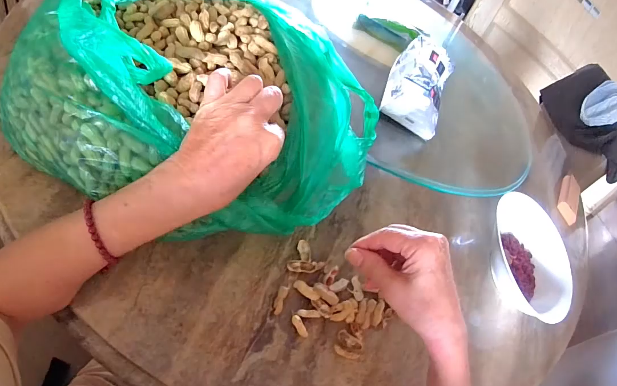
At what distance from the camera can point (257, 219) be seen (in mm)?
307

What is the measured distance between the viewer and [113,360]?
25.5cm

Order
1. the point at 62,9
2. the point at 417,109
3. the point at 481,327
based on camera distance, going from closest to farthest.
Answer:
the point at 62,9, the point at 481,327, the point at 417,109

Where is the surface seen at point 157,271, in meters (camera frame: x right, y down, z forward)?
(-0.138, 0.074, 0.299)

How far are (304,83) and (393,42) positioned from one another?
451mm

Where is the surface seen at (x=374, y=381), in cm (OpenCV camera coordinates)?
(7.5, 18.8, 31.6)

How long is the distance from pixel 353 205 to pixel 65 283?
0.324m

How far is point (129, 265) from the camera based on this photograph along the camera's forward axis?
11.43 inches

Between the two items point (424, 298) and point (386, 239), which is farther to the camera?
point (386, 239)

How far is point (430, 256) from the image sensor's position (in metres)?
0.264

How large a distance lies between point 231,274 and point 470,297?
31.9 centimetres

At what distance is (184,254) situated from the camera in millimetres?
318

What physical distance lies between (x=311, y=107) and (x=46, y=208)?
0.288m

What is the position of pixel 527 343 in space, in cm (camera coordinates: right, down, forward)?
(33.9, 21.6, 41.3)

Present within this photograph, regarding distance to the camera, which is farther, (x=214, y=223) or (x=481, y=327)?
(x=481, y=327)

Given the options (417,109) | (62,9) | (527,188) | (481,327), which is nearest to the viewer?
(62,9)

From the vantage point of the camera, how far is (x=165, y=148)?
0.279 metres

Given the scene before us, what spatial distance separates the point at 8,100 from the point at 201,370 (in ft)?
1.068

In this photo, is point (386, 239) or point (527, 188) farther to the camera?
point (527, 188)

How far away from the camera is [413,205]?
477 millimetres

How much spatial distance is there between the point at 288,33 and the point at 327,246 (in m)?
0.235

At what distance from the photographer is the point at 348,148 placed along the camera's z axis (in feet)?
1.228

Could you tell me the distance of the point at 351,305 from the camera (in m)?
0.340
